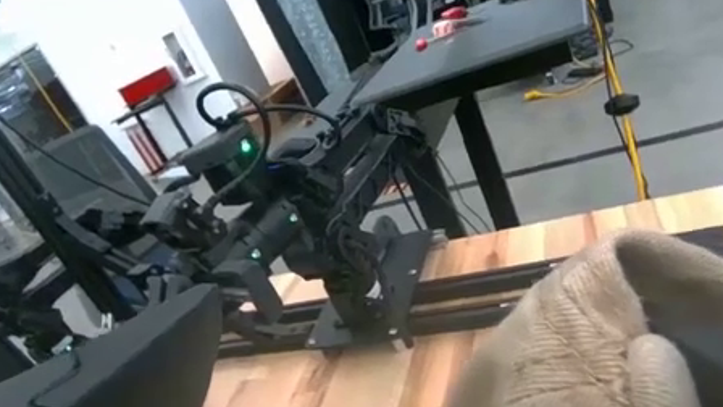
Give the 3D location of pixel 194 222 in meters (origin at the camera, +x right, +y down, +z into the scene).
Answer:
(-0.138, 0.016, 0.430)

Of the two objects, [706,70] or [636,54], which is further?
[636,54]

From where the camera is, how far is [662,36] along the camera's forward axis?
11.497 ft

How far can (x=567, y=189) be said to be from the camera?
2.365m

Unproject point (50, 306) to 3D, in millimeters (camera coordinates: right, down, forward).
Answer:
(-522, 173, 859)

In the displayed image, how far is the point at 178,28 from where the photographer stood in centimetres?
554.0

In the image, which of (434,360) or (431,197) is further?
(431,197)

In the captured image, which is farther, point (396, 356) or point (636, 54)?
point (636, 54)

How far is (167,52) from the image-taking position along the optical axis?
5.532 metres

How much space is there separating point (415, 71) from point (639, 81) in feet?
8.287

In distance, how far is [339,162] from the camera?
1.938 ft

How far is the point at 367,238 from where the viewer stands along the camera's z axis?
1.889 ft

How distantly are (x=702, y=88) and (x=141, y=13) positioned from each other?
5013mm

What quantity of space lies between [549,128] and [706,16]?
1.485 metres

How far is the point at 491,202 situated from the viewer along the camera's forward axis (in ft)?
5.350

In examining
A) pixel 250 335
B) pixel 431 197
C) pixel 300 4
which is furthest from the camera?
pixel 300 4

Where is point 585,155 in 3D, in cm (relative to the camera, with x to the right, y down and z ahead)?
(108.7, -23.0, 256.3)

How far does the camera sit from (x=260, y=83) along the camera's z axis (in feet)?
20.155

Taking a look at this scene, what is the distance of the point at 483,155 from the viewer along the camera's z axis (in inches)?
61.08

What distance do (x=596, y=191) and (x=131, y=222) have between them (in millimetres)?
1926

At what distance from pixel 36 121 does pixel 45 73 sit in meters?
0.495

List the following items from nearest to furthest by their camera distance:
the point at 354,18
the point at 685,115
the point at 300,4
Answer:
the point at 685,115
the point at 300,4
the point at 354,18

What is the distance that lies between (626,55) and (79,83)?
16.231 ft
